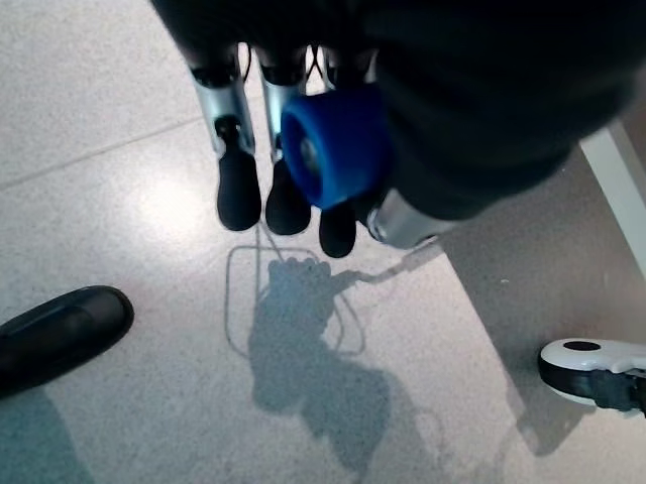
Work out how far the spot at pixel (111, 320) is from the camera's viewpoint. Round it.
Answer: approximately 0.34m
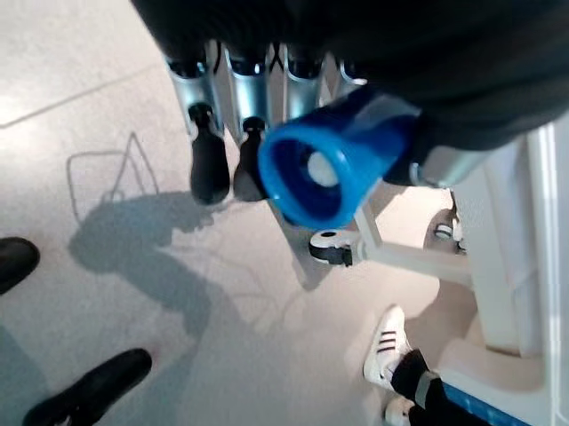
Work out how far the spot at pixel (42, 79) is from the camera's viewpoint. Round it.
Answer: approximately 0.44m
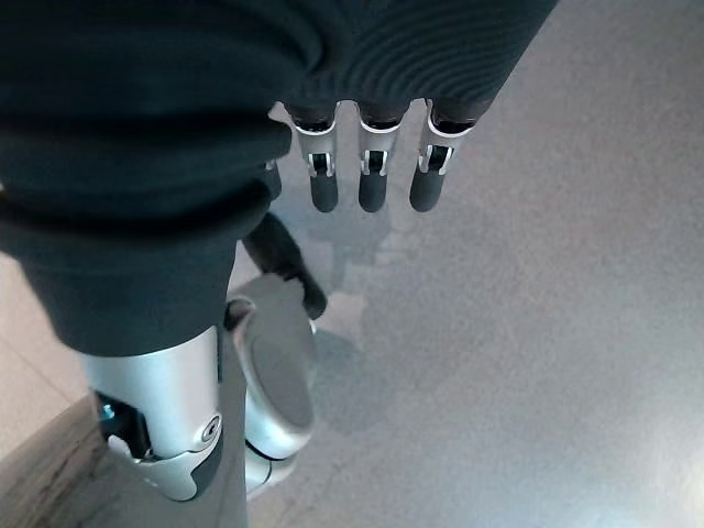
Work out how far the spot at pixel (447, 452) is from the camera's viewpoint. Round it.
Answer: approximately 0.56m
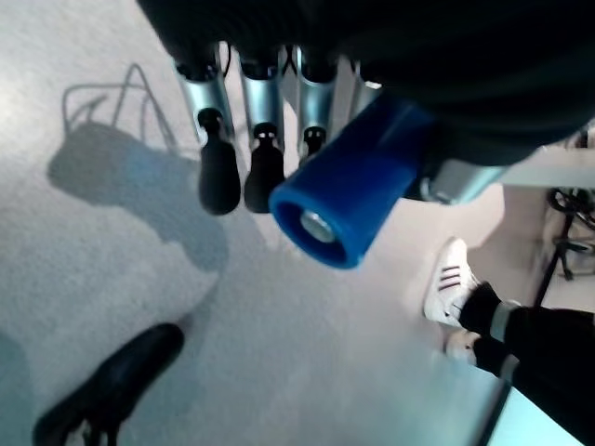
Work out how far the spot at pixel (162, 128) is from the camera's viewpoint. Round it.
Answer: approximately 0.41m
